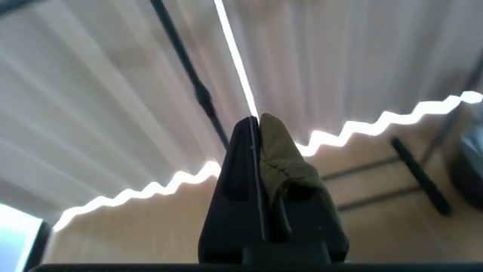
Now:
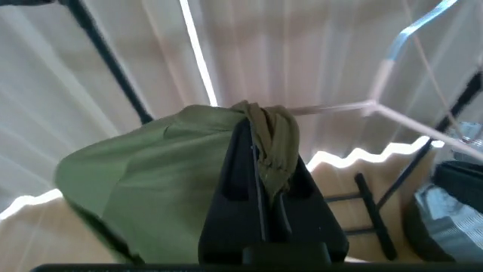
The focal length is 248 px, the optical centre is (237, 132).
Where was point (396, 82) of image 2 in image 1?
[422, 34]
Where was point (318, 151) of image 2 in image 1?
[347, 121]
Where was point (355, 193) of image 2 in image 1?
[394, 156]
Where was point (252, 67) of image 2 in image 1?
[280, 40]
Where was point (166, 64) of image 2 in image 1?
[198, 51]
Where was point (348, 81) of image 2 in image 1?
[373, 40]
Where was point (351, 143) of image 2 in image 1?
[380, 108]
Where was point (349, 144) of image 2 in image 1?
[378, 110]
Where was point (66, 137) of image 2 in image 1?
[108, 141]
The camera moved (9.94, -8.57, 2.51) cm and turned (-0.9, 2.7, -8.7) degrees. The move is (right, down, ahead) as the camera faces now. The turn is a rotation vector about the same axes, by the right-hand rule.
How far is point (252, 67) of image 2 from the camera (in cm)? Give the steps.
Match in image 1: (280, 40)
Lens distortion: small
Corrected for the turn = (280, 40) rotated by (0.9, -2.7, 8.7) degrees = (282, 43)
Parallax in x = 282 - 252 = 30 px
Pixels from centre = 282 - 237 = 45 px
Depth = (focal length * move right - pixels from centre * move ahead) / parallax = (248 * 9.94 - 45 * 2.51) / 30 = (2465.12 - 112.95) / 30 = 2352.17 / 30 = 78.4 cm
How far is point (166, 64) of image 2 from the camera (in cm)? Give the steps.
Match in image 1: (198, 51)
Lens distortion: small
Corrected for the turn = (198, 51) rotated by (0.9, -2.7, 8.7) degrees = (199, 40)
Parallax in x = 199 - 166 = 33 px
Pixels from centre = 199 - 237 = -38 px
Depth = (focal length * move right - pixels from centre * move ahead) / parallax = (248 * 9.94 - (-38) * 2.51) / 33 = (2465.12 - (-95.38)) / 33 = 2560.5 / 33 = 77.6 cm
